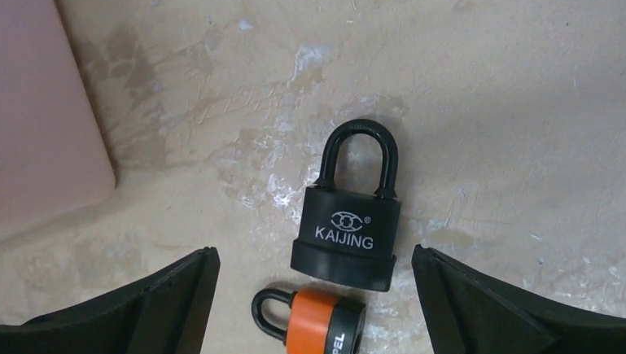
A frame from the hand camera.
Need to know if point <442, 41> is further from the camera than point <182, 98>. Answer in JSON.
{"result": false}
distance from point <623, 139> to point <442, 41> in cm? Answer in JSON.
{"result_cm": 9.9}
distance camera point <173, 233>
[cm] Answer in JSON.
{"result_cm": 25.3}
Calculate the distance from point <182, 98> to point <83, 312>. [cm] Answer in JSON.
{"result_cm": 18.5}
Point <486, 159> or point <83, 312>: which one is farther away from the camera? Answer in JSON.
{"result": "point <486, 159>"}
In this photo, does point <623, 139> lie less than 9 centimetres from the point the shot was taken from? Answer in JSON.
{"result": false}
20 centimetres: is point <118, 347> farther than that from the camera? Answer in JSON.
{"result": false}
